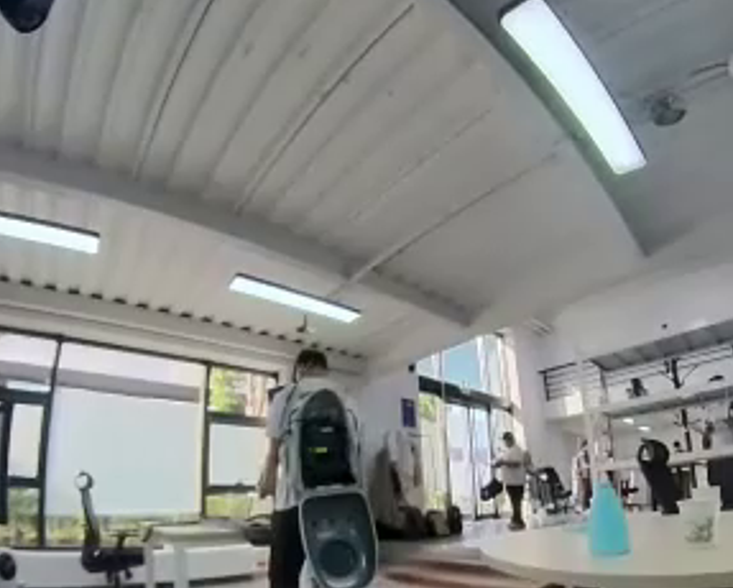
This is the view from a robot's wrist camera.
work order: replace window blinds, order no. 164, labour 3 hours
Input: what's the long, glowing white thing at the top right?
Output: it's a ceiling light.
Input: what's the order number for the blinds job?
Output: order no. 164
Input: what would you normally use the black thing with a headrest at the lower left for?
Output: it's an office chair, so it's for sitting on.
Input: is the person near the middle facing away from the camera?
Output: yes, you can only see their back.
Input: For this image, determine the depth of the blue vessel at (606,517). Measure in metres.
Output: 0.57m
Input: Could you figure out which of pixel (361,177) and pixel (141,456) is farther away?
Output: Pixel (141,456)
